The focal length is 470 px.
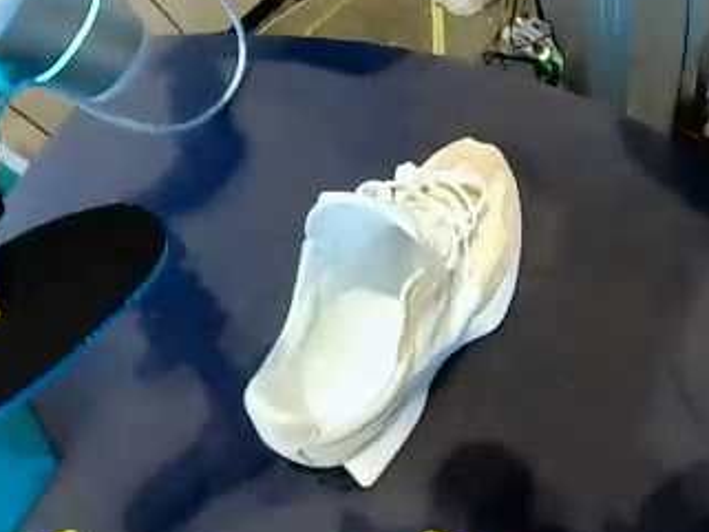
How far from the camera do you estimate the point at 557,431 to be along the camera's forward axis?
0.296 metres

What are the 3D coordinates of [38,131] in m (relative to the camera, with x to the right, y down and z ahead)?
(-1.419, -0.723, 1.787)

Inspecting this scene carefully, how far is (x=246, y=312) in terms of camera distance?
428 mm

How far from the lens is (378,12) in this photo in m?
1.964

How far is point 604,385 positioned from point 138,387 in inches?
16.81

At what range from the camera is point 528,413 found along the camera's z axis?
309 mm

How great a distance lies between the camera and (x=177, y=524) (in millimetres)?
339

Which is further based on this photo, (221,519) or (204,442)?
(204,442)

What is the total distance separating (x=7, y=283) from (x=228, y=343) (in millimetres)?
271

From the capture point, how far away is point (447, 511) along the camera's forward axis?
291 millimetres

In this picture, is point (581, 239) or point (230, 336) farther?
point (230, 336)

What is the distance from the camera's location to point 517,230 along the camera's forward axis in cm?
34.9

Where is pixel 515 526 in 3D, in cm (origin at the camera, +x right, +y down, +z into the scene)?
(12.0, 16.8, 27.2)

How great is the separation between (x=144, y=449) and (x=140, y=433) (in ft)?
0.060

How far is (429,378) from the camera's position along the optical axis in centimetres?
33.1

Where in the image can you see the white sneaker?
(398, 310)

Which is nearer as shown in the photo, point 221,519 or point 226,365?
point 221,519

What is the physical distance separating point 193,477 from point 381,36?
192.0 cm
